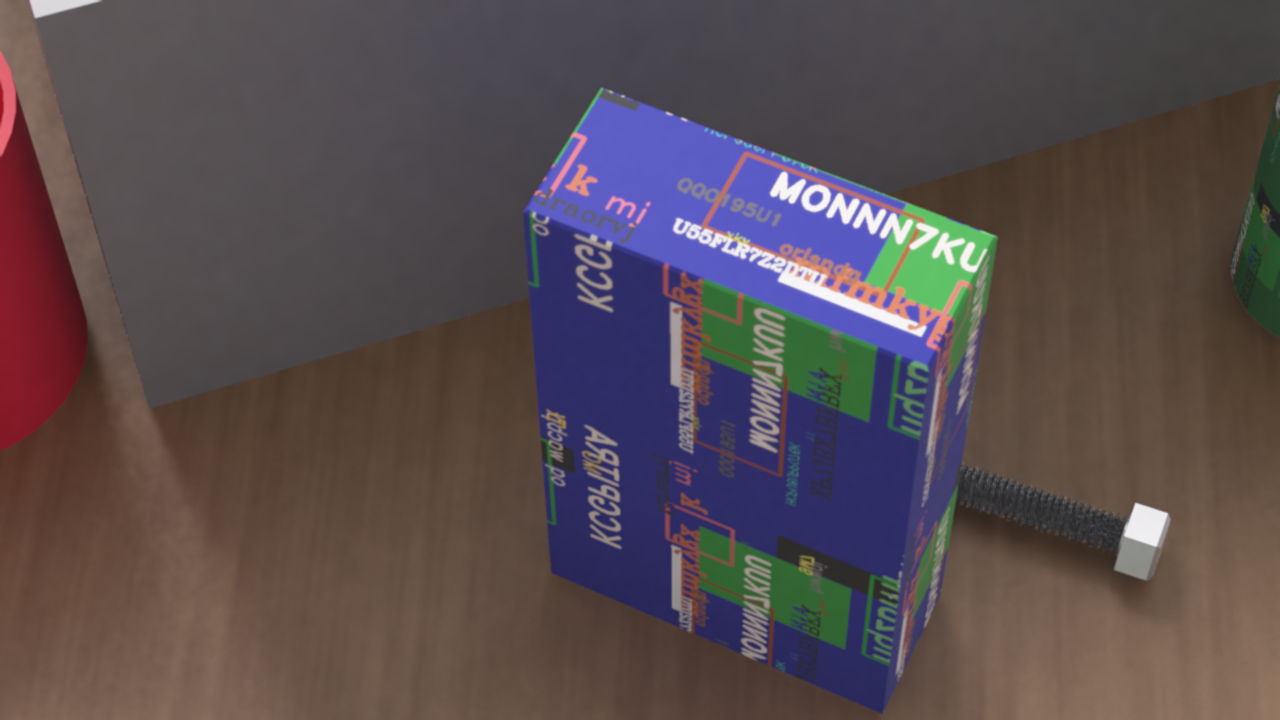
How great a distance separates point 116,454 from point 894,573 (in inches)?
9.28

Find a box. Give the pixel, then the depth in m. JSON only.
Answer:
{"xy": [751, 392], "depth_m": 0.650}

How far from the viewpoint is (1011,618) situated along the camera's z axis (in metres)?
0.764

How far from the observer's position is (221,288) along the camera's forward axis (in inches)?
30.31

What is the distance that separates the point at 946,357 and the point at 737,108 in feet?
0.579

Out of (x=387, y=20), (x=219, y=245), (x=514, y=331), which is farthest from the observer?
(x=514, y=331)

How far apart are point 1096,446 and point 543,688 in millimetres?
170

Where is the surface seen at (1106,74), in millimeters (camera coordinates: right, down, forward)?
(136, -83, 830)

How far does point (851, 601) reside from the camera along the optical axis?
707 millimetres

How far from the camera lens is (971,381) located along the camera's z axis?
0.674 meters

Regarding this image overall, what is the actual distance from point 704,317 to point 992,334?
0.200m

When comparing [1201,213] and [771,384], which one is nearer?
[771,384]

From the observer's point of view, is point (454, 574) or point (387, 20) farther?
point (454, 574)

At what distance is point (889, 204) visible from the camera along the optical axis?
634mm

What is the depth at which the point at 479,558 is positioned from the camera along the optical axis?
2.547ft

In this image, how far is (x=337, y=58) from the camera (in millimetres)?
709

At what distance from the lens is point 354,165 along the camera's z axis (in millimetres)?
746

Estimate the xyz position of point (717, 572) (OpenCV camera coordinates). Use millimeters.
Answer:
(20, 54, 728)
